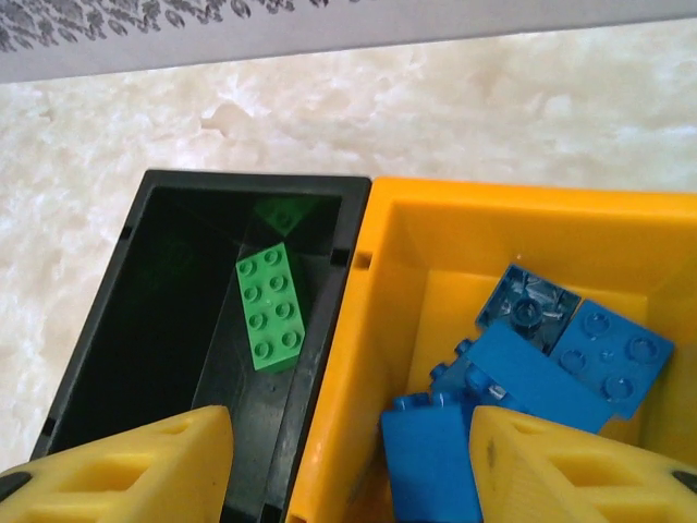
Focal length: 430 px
[request] Going straight to the small blue studded plastic brick at (615, 356) from the small green plastic brick at (267, 286), does the wrist move toward the image's right or left side?
A: right B: left
[reply] A: right
[request] If someone behind the camera can't find the small green plastic brick at (267, 286), should I say check to the left or right of the small blue studded plastic brick at (615, 356)?
A: right B: left
[reply] B: left
[request] To touch the small blue studded plastic brick at (615, 356), would the camera have to travel farther than the small green plastic brick at (267, 286) is from it?
A: yes B: no
[reply] B: no
